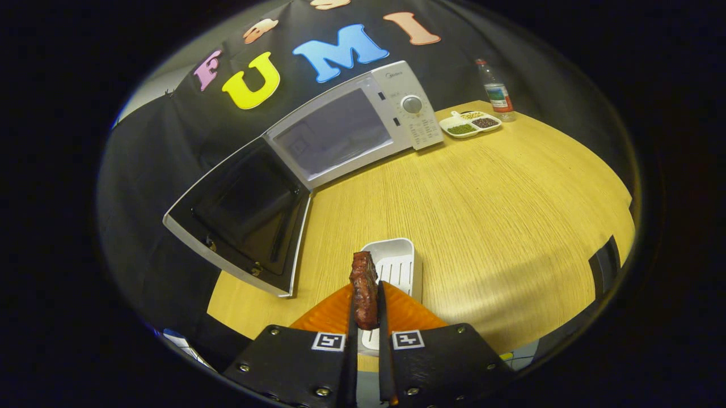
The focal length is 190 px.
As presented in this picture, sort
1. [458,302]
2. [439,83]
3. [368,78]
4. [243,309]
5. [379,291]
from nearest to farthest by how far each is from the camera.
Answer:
[379,291] → [458,302] → [368,78] → [243,309] → [439,83]

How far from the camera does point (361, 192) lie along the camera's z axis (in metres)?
0.408

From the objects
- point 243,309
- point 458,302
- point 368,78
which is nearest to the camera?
point 458,302

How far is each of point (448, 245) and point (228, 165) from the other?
1.200 feet

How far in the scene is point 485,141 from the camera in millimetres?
324

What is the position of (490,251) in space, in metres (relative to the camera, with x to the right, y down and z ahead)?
(0.144, 0.055, 0.180)

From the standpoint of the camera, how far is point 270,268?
9.78 inches

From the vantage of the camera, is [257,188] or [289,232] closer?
[257,188]

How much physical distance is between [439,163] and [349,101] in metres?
0.241

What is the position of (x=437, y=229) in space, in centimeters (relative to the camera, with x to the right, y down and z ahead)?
(9.6, 2.9, 24.5)

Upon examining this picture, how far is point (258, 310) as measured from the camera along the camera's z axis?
0.948ft

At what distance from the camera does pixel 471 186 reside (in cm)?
26.5

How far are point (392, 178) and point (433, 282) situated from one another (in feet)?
0.867

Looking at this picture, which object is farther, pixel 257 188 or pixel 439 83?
pixel 439 83

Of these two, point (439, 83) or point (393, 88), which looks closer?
point (393, 88)

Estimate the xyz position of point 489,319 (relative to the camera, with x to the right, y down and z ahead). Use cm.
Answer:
(12.2, 12.6, 12.6)

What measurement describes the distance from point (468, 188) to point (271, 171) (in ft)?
1.281

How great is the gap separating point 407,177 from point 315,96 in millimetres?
621

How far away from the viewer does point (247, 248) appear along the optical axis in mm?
223

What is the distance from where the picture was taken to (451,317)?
151 millimetres

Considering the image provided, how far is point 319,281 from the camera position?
0.910 feet

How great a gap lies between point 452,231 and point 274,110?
2.840 feet

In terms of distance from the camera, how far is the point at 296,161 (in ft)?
1.501
